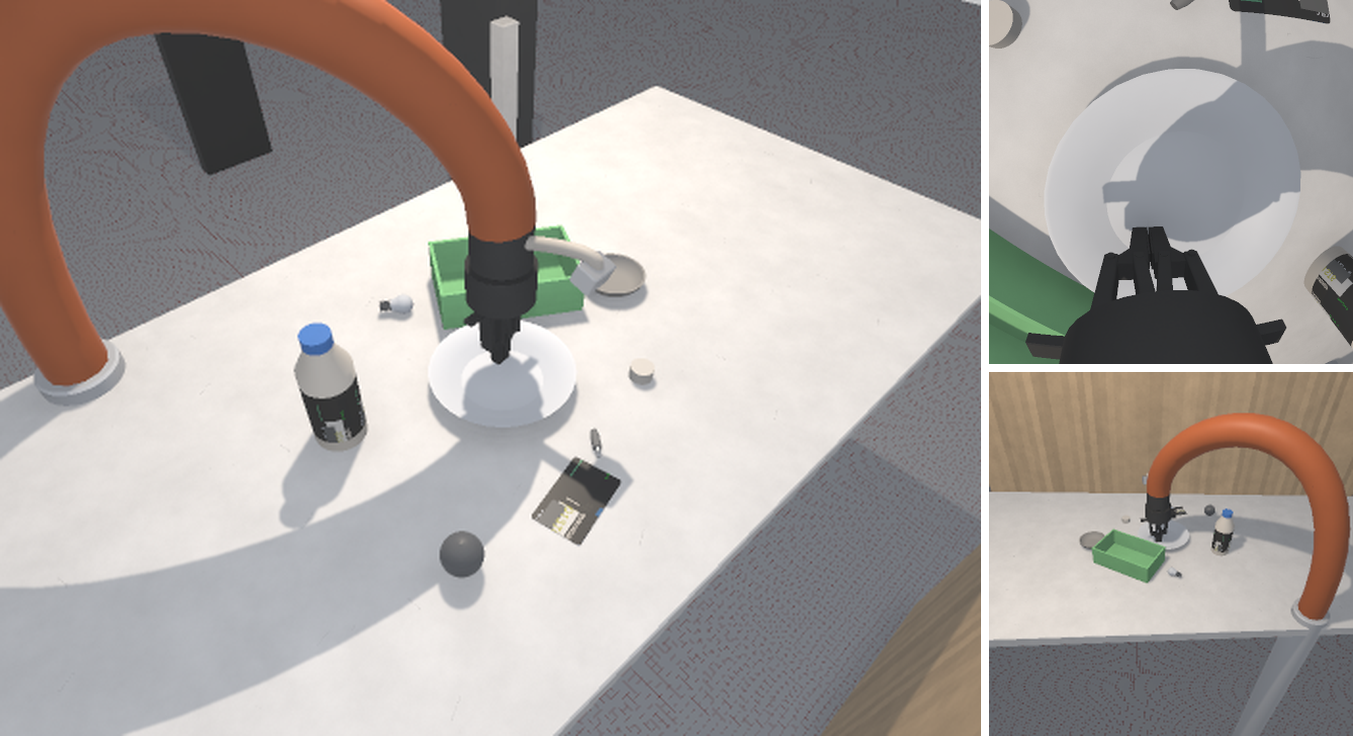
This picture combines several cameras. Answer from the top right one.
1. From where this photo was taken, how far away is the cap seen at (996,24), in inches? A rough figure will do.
4
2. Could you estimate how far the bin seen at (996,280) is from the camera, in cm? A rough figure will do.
13
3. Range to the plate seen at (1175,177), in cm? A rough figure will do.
17
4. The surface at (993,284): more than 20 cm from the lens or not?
no
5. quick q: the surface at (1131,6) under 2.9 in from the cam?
no
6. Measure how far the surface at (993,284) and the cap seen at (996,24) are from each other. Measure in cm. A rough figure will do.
15
